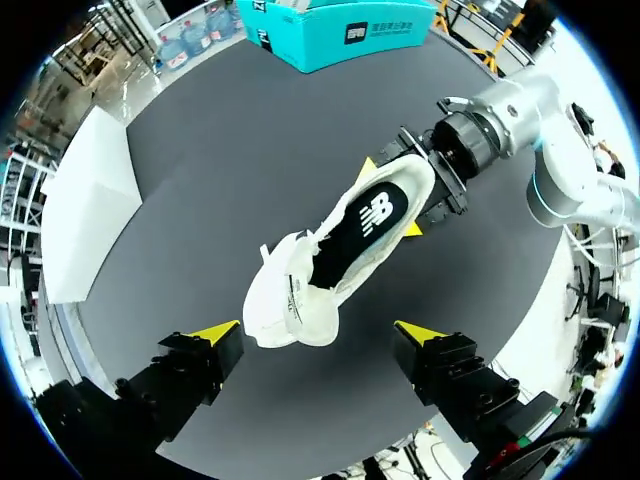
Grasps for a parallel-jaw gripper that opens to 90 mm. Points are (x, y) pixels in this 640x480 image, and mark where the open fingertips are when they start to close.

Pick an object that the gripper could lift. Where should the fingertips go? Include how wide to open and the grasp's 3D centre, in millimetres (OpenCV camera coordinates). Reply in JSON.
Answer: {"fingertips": [[322, 218], [365, 284]], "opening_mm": 90, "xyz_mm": [29, 7, 238]}

